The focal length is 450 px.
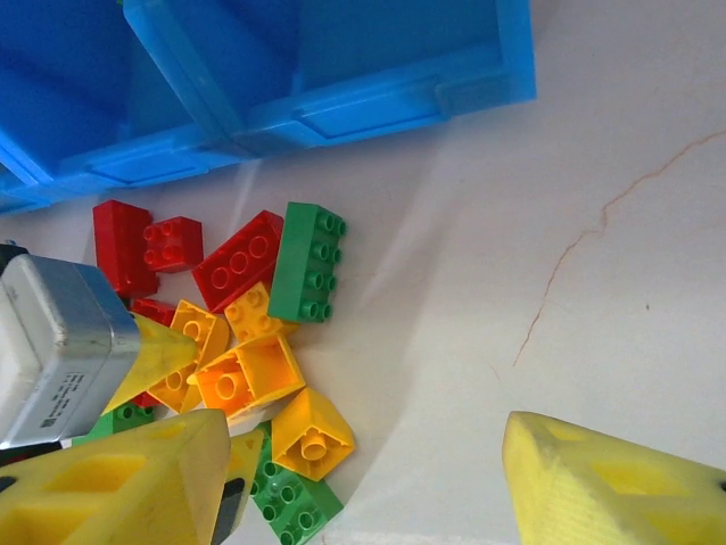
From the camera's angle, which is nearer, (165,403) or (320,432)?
(320,432)

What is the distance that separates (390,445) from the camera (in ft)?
0.783

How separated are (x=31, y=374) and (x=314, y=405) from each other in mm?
144

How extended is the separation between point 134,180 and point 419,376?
225 millimetres

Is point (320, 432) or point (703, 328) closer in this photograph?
point (703, 328)

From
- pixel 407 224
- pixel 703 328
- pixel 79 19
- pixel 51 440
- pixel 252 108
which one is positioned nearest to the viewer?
pixel 51 440

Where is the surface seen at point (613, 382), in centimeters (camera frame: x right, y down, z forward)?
(11.4, 5.0, 20.2)

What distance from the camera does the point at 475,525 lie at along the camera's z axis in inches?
8.58

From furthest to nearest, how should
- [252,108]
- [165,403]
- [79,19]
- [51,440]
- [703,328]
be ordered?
1. [79,19]
2. [165,403]
3. [252,108]
4. [703,328]
5. [51,440]

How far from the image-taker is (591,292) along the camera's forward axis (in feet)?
0.689

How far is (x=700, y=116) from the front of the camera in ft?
0.660

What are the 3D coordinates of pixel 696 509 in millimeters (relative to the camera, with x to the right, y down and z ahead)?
(44, 31, 59)

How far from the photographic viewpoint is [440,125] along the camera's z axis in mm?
249

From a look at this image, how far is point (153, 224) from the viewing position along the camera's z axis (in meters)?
0.297

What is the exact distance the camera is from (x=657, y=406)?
0.195 meters

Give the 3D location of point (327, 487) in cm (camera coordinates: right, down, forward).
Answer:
(-2.0, 11.9, 24.6)

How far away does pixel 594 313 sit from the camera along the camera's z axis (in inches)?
8.21

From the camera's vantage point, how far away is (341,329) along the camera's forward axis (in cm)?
25.7

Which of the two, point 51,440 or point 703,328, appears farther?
point 703,328

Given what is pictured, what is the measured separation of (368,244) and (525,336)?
0.098 metres

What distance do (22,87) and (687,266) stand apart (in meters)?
0.380

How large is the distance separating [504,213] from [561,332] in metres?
0.065

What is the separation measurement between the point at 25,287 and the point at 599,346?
0.723ft
